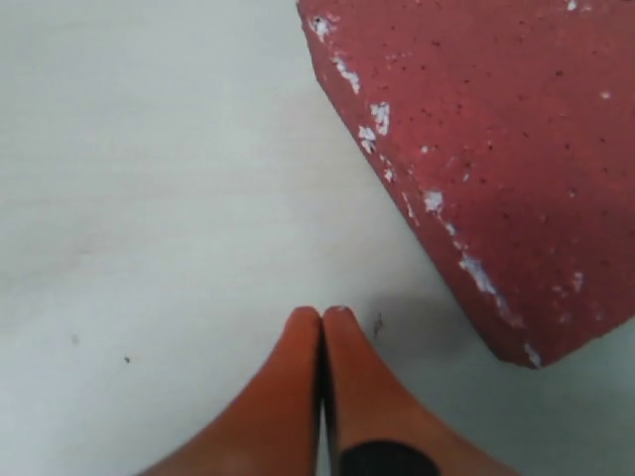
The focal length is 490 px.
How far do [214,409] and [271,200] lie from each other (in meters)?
0.071

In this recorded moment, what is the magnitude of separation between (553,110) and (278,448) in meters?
0.104

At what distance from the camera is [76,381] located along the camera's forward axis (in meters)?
0.147

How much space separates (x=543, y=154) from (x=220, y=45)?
127 millimetres

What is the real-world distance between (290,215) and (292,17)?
8.5cm

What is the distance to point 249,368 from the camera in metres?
0.157

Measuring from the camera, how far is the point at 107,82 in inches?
6.97

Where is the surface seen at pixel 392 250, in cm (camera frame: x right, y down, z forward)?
(2.8, 1.3, 17.9)

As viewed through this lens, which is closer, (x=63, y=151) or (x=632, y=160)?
(x=632, y=160)

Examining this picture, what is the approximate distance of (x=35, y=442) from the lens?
5.53 inches

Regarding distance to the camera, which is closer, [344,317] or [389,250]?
[344,317]

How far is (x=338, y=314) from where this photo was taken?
0.361 feet

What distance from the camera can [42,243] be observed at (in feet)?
0.514

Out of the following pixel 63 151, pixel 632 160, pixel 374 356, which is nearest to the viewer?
pixel 374 356

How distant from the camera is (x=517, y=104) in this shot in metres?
0.124

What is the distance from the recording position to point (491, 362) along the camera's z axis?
0.172 meters

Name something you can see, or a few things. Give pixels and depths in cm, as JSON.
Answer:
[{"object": "tilted brick", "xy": [496, 149], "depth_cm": 12.2}]

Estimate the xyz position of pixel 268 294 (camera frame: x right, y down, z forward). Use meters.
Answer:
(-0.016, 0.026, 0.165)
